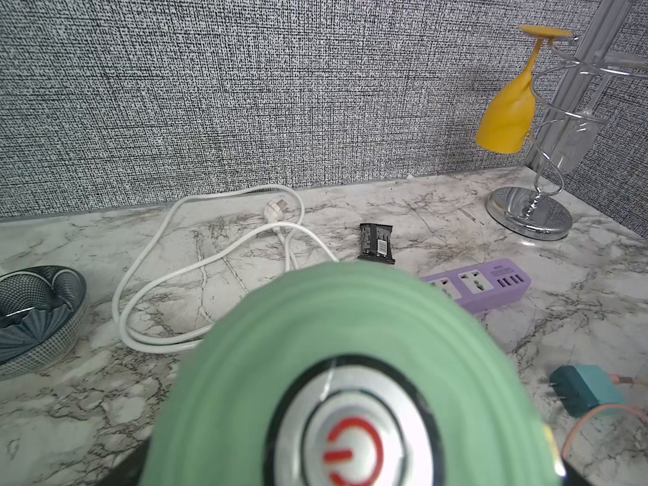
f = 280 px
Distance of the spot at (322,23) from the lens, in m?
0.442
From where the camera stands, is the spot at (146,18) or the spot at (593,367) closer?
spot at (593,367)
What depth does the camera see the spot at (488,317) at, in m?
0.339
What depth would a depth sensor at the camera report for the spot at (248,215), in m?
0.481
How far is the spot at (32,222) from me, looking through this camera, in m?
0.442
The spot at (322,23) to the spot at (146,18), how far, in m?
0.245
At what distance from the camera does the spot at (279,31) appear, in m?
0.434
